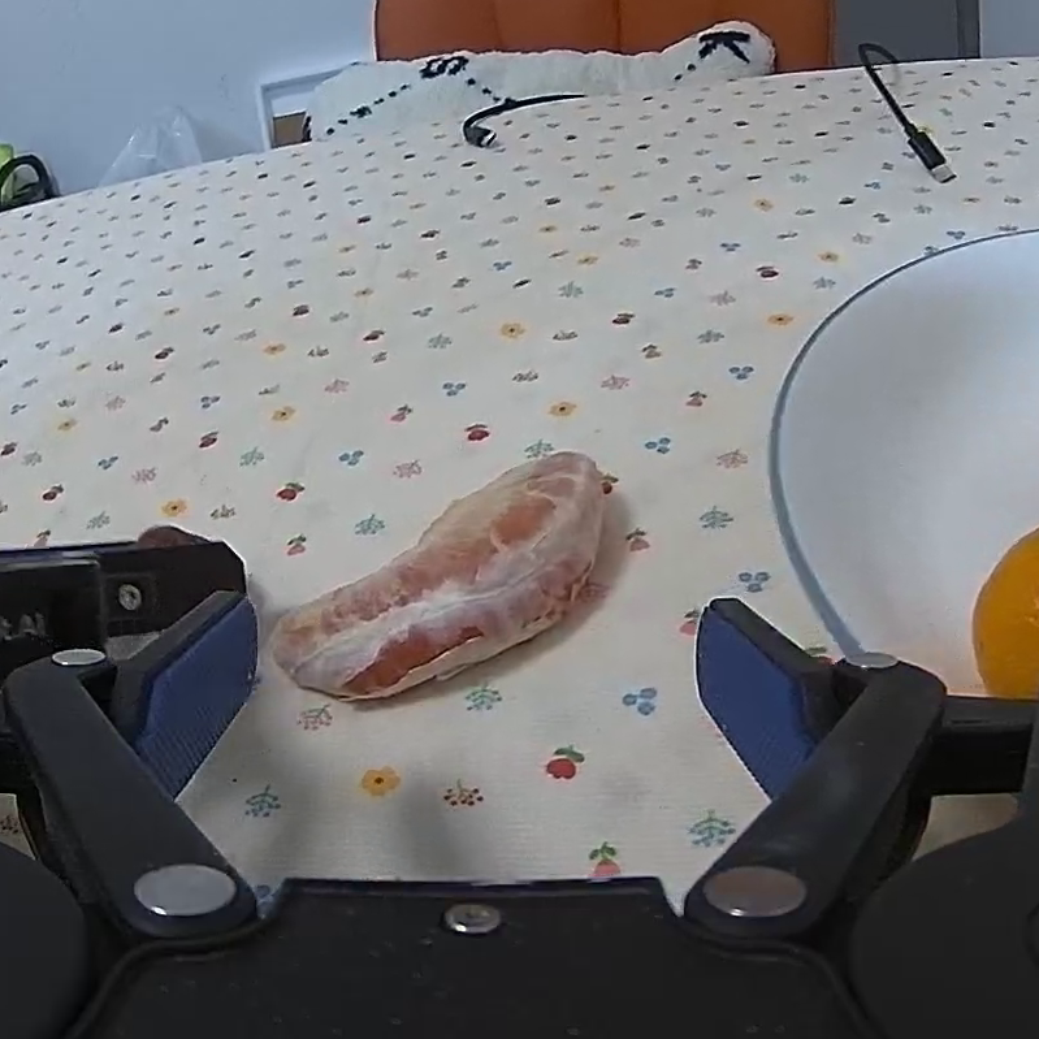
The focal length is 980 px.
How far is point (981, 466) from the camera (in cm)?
21.4
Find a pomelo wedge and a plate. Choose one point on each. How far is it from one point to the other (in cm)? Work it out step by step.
Pomelo wedge: pixel (453, 583), depth ≈ 20.5 cm
Plate: pixel (875, 368), depth ≈ 22.1 cm
Gap across the image ≈ 11.1 cm
Depth gap = 22.1 − 20.5 = 1.6 cm
Total distance = √(gap across the image² + depth gap²) = √(11.1² + 1.6²) = 11.2 cm
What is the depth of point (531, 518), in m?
0.215
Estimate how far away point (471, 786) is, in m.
0.180
